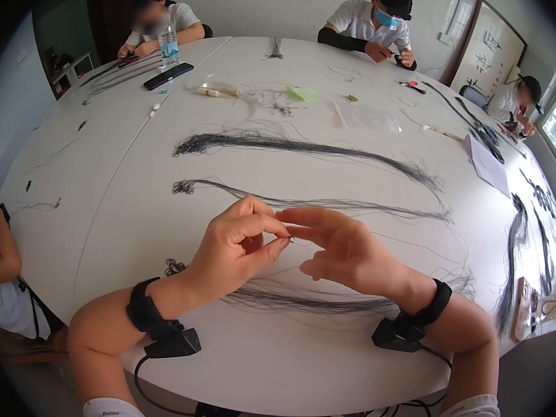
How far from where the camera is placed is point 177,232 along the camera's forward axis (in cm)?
28.0

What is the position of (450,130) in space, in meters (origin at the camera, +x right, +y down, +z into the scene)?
(0.549, -0.254, 0.478)

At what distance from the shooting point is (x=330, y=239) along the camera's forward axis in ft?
0.754

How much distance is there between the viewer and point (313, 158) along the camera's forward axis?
0.350 metres

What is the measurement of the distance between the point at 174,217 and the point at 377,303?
12.38 inches

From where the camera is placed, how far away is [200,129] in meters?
0.374

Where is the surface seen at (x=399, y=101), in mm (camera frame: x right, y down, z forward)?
(353, -316, 493)

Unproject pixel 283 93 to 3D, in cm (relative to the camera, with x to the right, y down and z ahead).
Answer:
(1.0, -26.9, 44.4)

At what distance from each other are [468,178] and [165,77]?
3.061ft

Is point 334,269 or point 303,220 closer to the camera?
point 334,269

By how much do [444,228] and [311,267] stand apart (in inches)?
11.48

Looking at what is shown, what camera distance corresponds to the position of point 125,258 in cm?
25.0

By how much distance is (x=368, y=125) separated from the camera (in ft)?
1.343

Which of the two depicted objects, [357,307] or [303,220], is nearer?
[303,220]

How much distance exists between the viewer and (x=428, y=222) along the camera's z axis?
1.004ft

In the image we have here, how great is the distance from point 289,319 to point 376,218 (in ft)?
0.645

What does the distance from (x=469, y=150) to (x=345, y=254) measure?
1.939ft

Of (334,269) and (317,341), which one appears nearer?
(334,269)

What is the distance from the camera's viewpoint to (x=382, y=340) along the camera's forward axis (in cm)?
18.1

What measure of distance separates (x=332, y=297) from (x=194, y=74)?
0.677 m

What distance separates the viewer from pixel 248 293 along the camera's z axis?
0.248 meters
